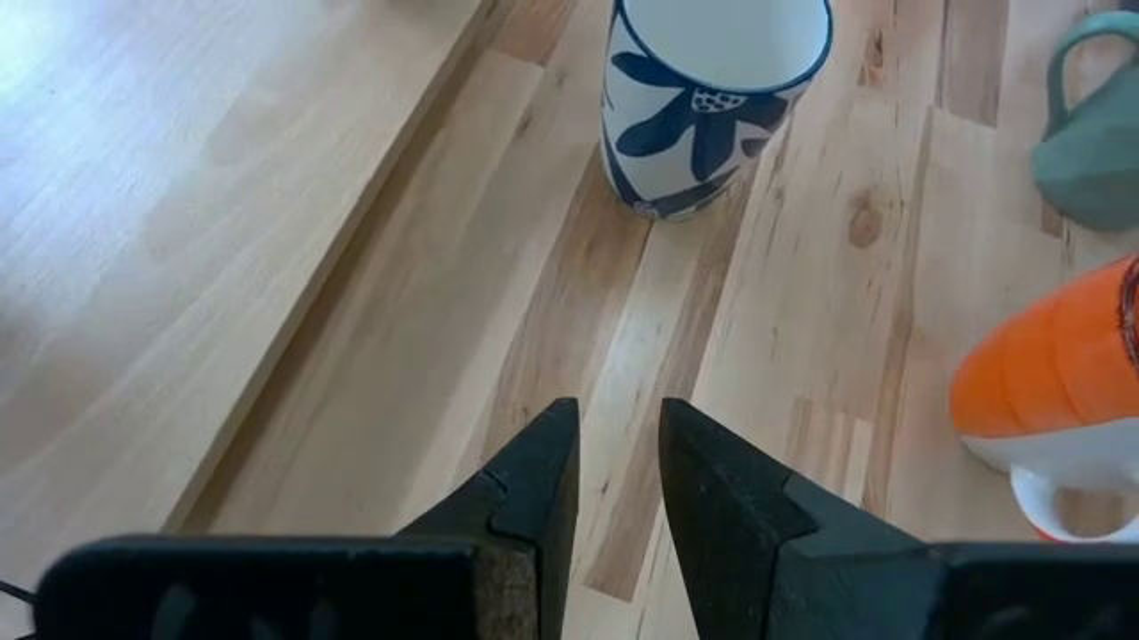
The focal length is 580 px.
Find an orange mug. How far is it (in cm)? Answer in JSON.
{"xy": [1045, 383], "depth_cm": 21.5}
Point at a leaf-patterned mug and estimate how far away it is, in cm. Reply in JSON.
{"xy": [714, 61], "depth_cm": 20.6}
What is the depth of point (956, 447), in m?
0.274
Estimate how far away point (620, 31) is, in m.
0.210
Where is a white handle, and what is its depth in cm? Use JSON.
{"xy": [1034, 489], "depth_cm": 23.2}
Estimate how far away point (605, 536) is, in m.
0.246
